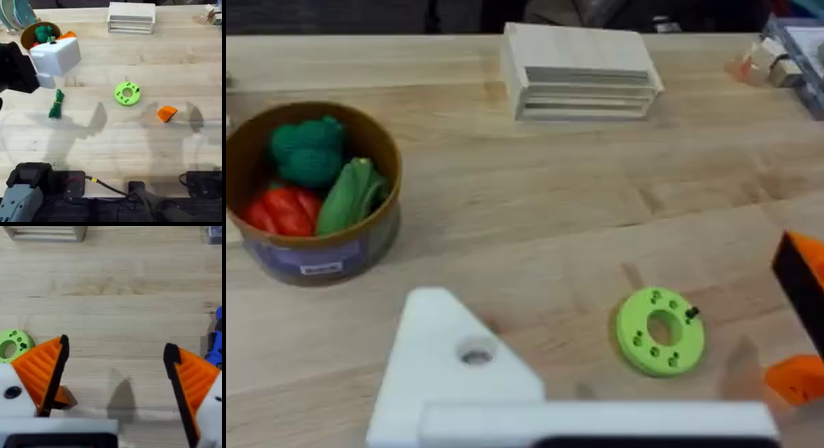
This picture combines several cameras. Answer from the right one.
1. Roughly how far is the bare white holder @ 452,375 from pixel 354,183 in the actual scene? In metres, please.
0.344 metres
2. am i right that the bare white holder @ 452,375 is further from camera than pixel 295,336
no
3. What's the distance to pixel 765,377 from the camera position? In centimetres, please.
50.1 centimetres
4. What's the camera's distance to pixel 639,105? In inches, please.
25.5 inches
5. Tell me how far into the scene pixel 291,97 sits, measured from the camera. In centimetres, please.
55.7 centimetres
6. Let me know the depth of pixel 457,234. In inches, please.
20.1 inches
